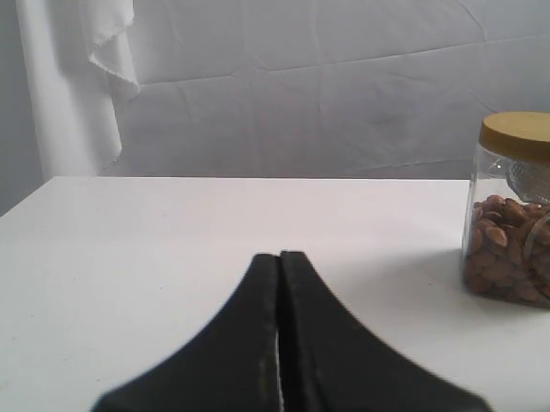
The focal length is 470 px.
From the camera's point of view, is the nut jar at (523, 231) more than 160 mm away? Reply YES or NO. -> YES
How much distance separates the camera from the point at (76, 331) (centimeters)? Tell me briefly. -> The point at (76, 331) is at a depth of 41.4 cm.
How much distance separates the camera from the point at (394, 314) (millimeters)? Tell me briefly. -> The point at (394, 314) is at a depth of 411 mm.
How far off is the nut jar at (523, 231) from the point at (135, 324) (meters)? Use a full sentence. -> Measured in 3D, the distance from the point at (135, 324) to the nut jar at (523, 231) is 0.334 m.
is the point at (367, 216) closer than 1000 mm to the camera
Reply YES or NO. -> YES
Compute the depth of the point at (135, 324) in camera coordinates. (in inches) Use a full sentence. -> From the viewpoint of this photo, the point at (135, 324) is 16.5 in away.
